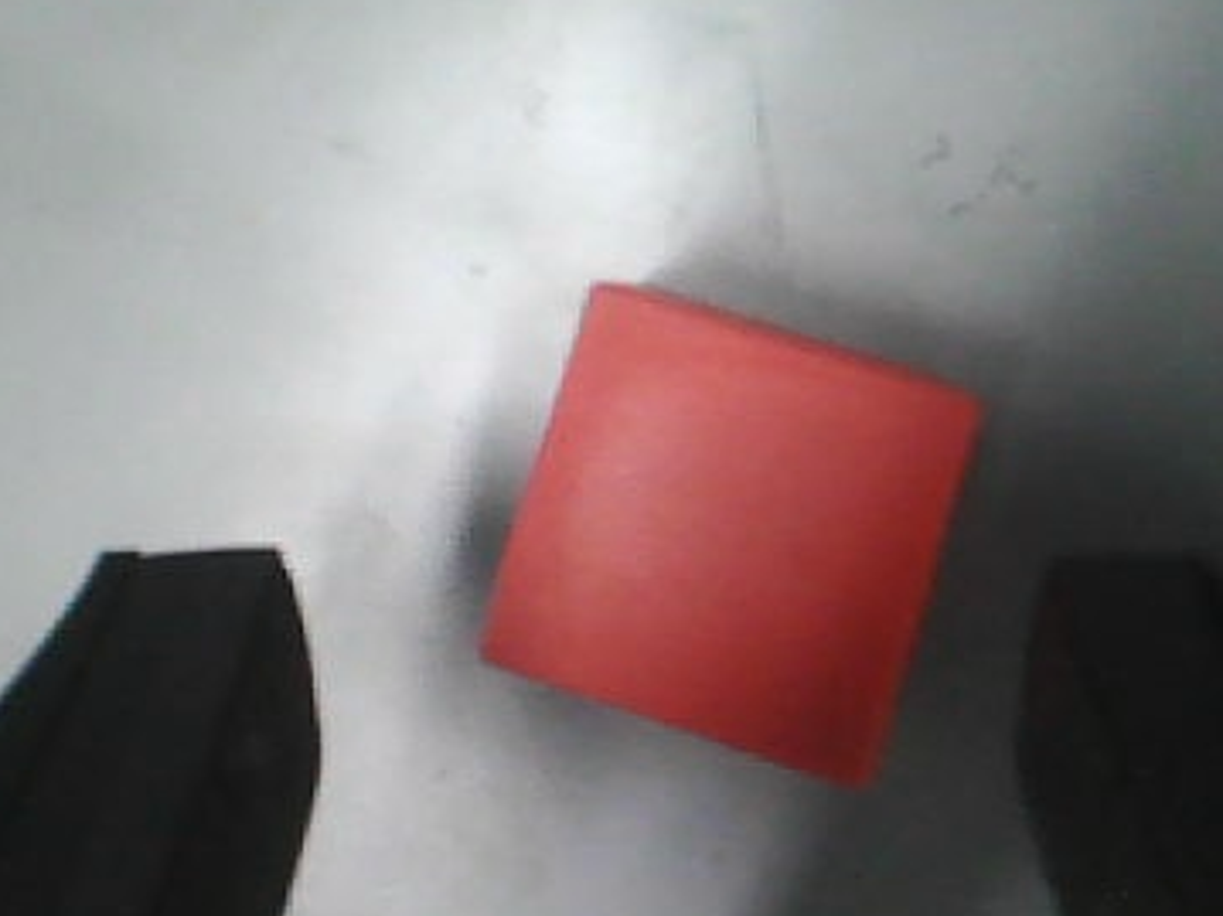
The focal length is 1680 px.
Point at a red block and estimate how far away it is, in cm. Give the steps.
Pixel: (730, 519)
Opposite edges: (537, 471), (928, 592)
Size in pixels = sqrt((928 - 537)**2 + (592 - 471)**2) = 409 px
Actual size ~ 3.4 cm
Depth = focal length * actual size / size in pixels = 1680 * 3.4 / 409 = 14.0 cm
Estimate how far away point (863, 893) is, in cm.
17.4
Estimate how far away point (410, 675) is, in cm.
17.8
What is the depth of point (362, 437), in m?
0.179
